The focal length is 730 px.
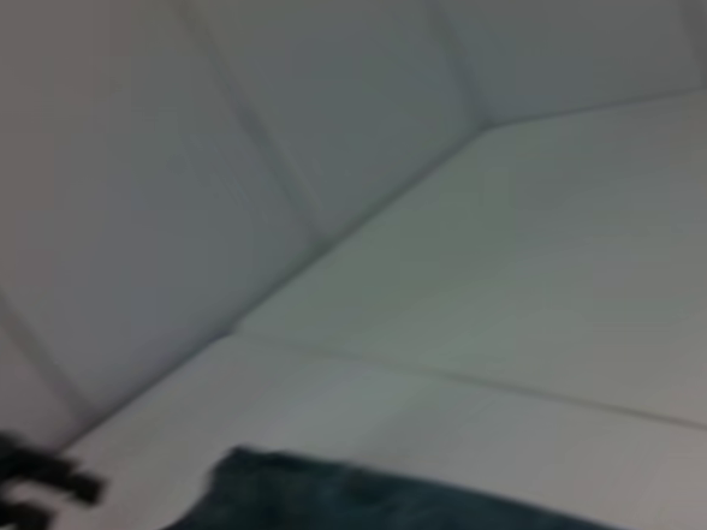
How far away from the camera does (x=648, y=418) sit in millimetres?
445

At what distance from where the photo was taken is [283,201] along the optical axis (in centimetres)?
101.5

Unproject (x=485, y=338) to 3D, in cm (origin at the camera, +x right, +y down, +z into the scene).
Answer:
(11.2, 6.2, 61.6)

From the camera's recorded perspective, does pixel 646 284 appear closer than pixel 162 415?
Yes

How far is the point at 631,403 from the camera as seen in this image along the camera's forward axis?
1.523 ft

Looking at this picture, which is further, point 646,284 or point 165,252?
point 165,252

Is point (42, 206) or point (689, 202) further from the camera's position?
point (42, 206)

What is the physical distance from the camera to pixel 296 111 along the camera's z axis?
1016 millimetres

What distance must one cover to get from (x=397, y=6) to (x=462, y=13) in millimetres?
138

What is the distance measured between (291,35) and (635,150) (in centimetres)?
48.0

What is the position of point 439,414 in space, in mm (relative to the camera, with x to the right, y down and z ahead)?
(65, 113, 548)

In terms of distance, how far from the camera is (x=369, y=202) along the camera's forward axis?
1105 millimetres

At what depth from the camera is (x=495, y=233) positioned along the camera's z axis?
80.1 cm

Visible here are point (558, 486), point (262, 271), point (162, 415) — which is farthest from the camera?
point (262, 271)

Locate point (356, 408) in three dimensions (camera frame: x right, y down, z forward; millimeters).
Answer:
(3, 121, 615)

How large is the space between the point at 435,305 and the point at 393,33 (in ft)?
1.878

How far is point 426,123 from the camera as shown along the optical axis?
117.7 centimetres

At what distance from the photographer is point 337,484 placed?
51.4cm

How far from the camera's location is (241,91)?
0.962m

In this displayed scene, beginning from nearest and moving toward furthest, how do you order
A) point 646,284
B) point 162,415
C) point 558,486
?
point 558,486, point 646,284, point 162,415

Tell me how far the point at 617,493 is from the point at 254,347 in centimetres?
50.2

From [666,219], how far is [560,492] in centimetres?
33.3

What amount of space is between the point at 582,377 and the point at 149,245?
0.574 m
